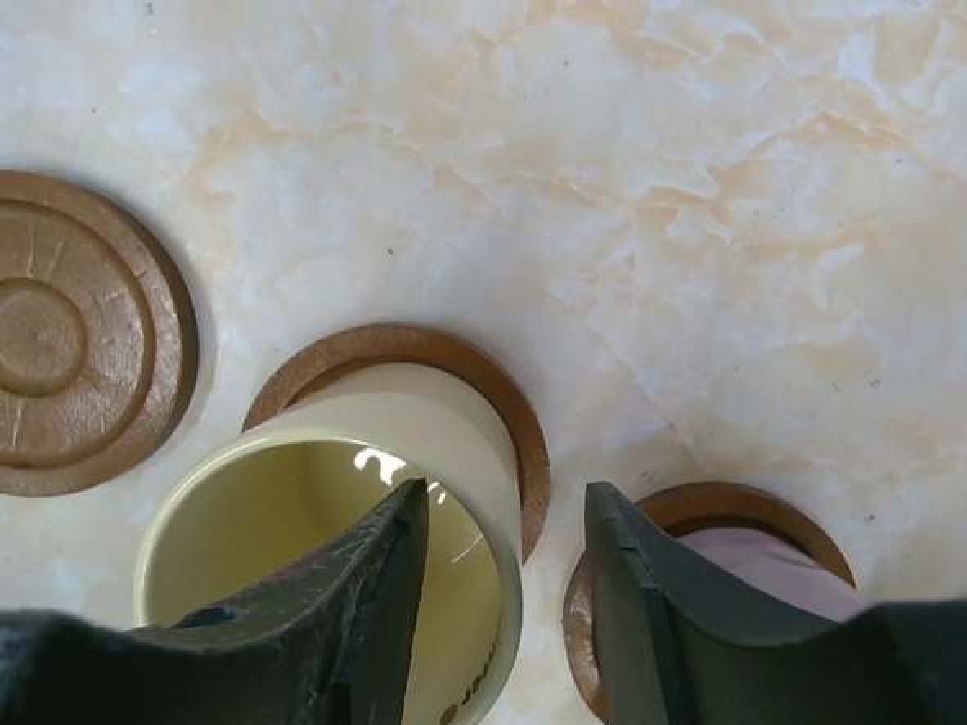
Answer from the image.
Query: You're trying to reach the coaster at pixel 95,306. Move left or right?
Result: Left.
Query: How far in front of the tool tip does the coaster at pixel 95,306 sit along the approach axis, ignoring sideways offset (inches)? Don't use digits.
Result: Three inches.
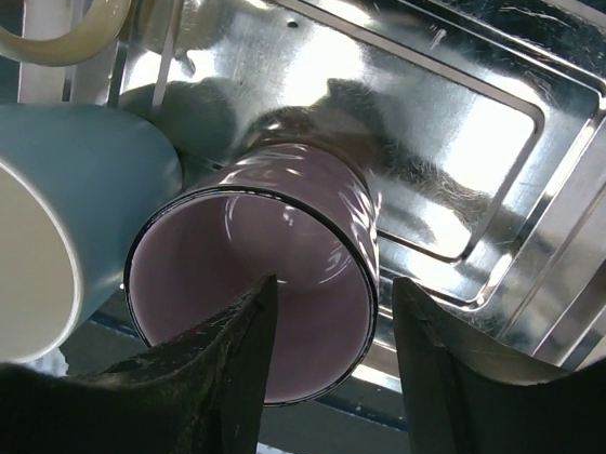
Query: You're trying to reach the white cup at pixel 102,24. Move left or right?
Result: Left.
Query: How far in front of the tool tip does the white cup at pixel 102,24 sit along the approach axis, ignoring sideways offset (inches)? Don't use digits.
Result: Four inches.
